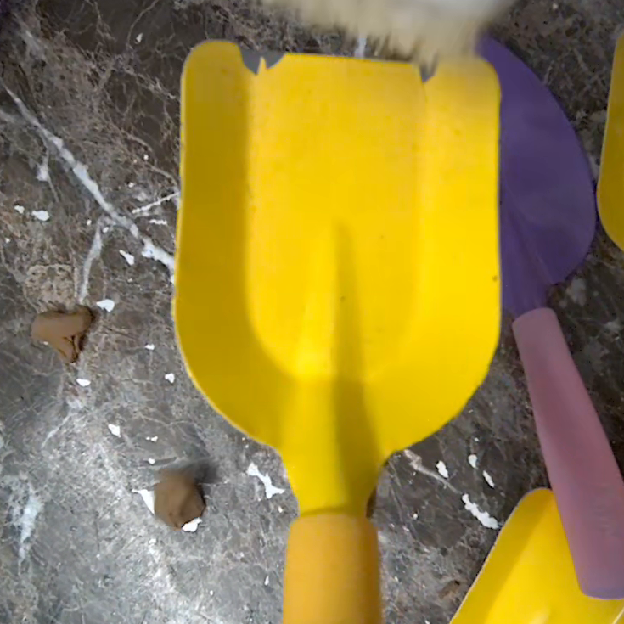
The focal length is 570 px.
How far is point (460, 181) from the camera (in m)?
0.124
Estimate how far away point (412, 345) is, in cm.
12.4
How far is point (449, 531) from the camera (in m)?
0.239
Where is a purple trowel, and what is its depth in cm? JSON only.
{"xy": [548, 188], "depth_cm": 24.0}
